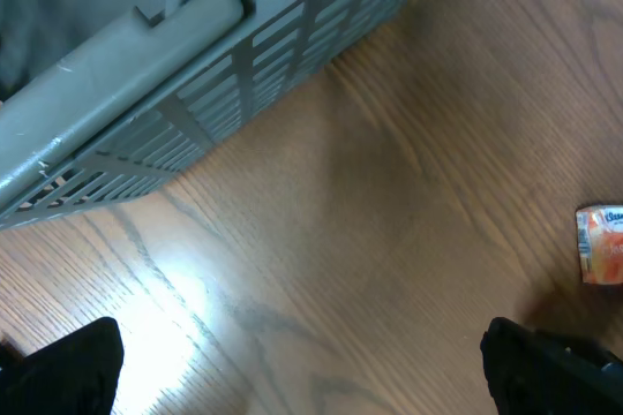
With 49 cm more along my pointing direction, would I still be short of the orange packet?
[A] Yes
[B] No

B

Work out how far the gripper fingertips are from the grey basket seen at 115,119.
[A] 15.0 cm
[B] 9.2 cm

B

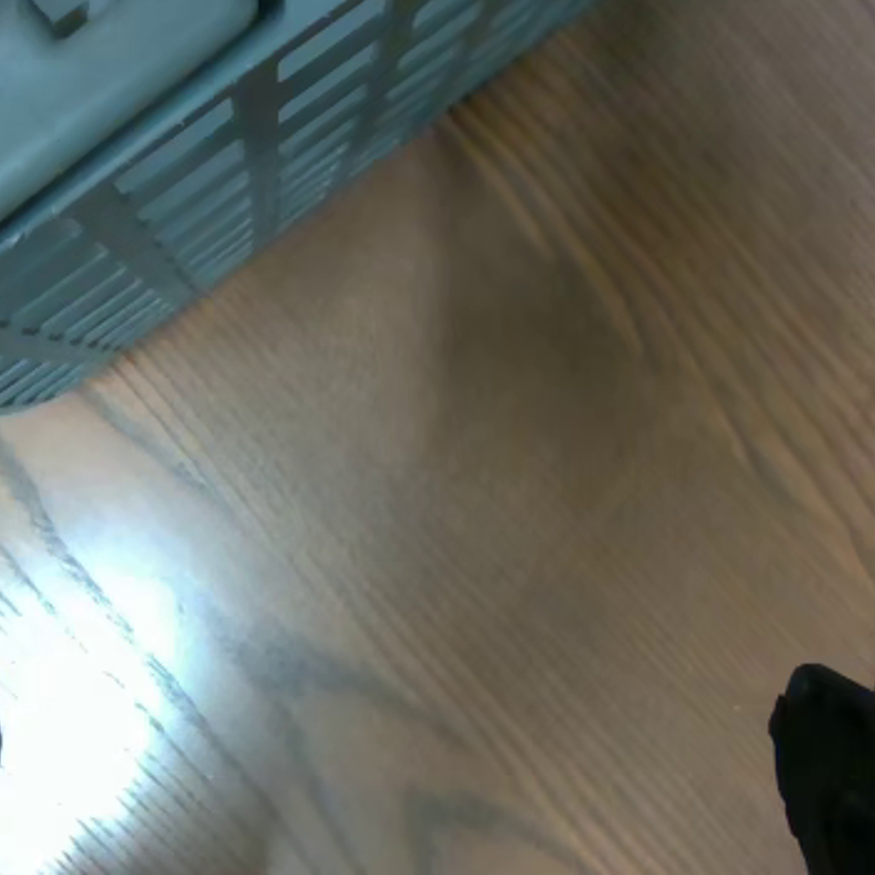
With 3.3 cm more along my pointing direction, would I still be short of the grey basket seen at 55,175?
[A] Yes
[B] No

A

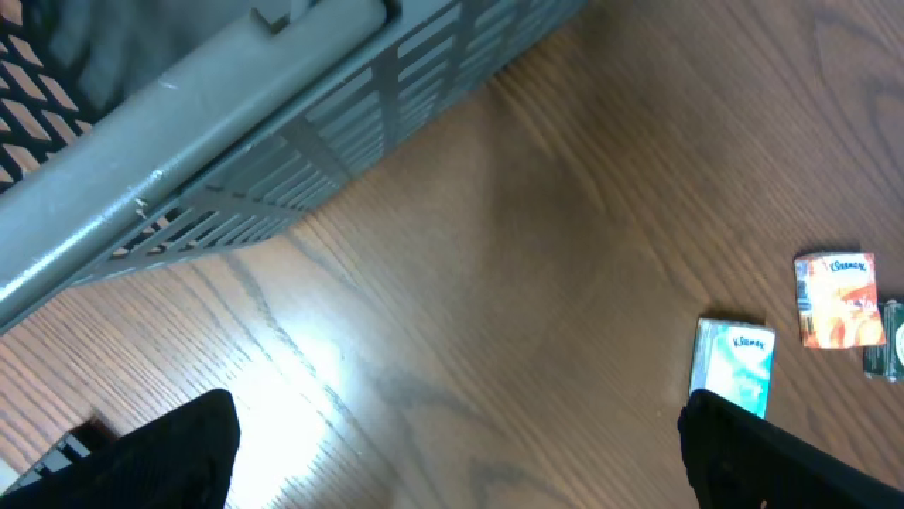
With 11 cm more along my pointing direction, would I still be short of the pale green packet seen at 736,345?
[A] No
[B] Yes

B

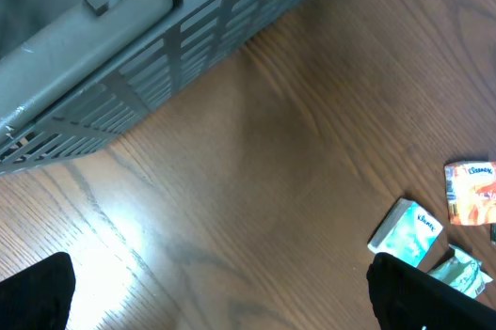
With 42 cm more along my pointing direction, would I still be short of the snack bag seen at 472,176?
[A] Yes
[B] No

B

